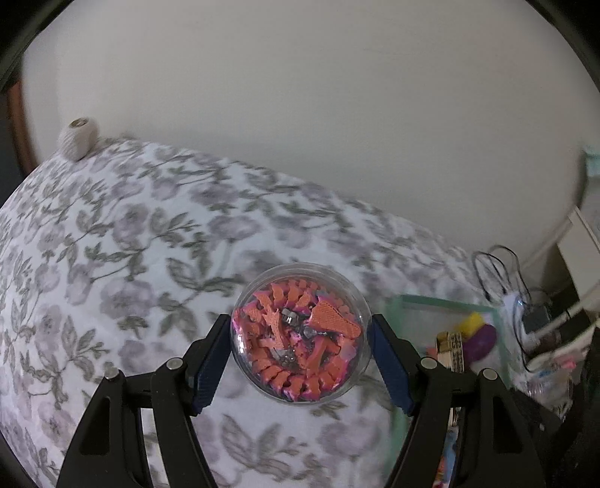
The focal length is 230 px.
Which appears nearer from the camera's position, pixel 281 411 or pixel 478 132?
pixel 281 411

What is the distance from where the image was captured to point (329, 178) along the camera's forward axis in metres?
0.41

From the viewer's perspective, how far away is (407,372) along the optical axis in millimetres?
68

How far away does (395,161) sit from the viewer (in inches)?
13.95

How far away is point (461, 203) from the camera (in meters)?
0.37

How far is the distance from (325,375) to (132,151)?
1.681ft

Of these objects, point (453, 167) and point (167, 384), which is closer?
point (167, 384)

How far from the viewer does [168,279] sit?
0.743 ft

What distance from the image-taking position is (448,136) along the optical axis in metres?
0.29

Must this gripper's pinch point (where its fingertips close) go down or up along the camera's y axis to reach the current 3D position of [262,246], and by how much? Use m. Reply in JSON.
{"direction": "up", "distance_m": 0.050}

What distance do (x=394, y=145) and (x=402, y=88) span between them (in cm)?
10.4

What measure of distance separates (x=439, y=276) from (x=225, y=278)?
31.9cm

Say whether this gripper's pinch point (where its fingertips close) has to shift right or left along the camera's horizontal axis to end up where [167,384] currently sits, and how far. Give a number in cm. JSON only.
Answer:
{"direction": "left", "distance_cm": 4.4}

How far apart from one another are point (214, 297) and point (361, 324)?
17.2cm

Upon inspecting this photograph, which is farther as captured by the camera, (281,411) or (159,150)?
(159,150)

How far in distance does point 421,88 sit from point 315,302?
14.50 inches

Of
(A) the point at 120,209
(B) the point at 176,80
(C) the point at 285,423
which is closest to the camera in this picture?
(C) the point at 285,423

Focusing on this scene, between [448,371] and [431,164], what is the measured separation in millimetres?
389

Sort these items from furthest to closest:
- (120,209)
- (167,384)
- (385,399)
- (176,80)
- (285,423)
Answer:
(176,80), (120,209), (385,399), (285,423), (167,384)

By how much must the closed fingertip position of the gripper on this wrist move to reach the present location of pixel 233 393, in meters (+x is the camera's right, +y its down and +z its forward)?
(-0.060, 0.088, 0.048)

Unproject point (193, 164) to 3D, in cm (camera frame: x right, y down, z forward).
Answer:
(-18.5, -16.4, 35.0)

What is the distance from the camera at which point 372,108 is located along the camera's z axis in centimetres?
29.8

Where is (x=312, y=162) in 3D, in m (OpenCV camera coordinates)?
(0.025, -0.172, 0.389)

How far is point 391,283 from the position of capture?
0.963 ft

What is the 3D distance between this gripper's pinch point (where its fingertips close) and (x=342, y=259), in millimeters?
180

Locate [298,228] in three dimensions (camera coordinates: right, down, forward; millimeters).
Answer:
(-1, -40, 314)

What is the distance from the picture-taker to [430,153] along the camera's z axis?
325mm
